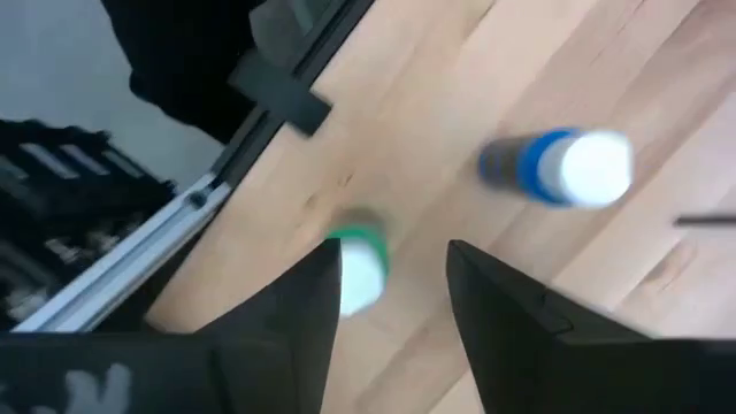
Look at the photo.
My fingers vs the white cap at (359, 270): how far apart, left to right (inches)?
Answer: left by 0.5 in
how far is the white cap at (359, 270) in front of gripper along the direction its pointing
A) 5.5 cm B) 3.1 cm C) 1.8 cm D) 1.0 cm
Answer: B)
